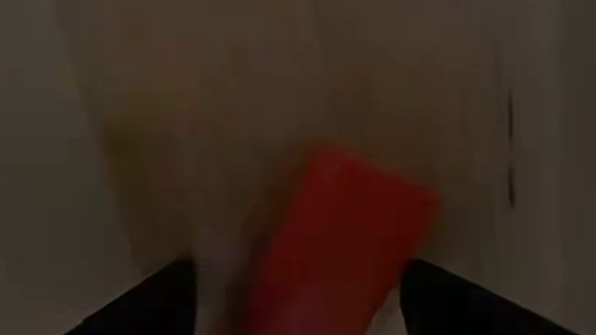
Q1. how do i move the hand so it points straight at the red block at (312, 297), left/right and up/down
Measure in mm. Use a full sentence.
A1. You point straight at the red block at (312, 297) after moving 3 millimetres to the right and 4 millimetres down.

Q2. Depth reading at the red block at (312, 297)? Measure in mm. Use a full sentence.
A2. The red block at (312, 297) sits 110 millimetres from the camera.

